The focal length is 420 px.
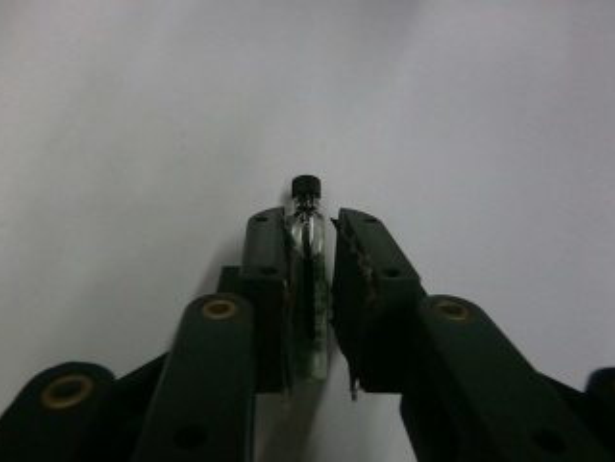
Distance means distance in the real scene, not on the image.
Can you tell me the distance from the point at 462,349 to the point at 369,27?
12.5cm

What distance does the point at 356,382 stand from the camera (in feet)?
0.270

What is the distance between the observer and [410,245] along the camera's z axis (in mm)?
122

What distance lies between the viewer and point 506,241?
12.8 centimetres

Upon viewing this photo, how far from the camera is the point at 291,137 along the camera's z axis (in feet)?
0.421

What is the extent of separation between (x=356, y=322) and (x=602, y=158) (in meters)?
0.117

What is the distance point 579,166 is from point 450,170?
0.148ft

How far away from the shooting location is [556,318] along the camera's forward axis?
12.1 cm

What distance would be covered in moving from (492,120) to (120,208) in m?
0.122

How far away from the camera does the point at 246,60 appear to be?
0.136 m

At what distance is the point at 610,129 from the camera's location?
151mm

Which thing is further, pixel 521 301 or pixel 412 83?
pixel 412 83

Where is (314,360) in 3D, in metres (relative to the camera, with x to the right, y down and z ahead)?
(0.001, 0.028, 0.091)

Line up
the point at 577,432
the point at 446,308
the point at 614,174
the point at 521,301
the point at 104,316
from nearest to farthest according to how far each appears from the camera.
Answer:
the point at 577,432
the point at 446,308
the point at 104,316
the point at 521,301
the point at 614,174

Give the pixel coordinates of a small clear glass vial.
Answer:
[306, 289]

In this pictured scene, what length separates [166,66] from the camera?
0.428 ft

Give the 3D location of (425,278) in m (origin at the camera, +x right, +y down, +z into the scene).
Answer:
(0.032, 0.013, 0.119)

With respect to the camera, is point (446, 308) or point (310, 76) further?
point (310, 76)
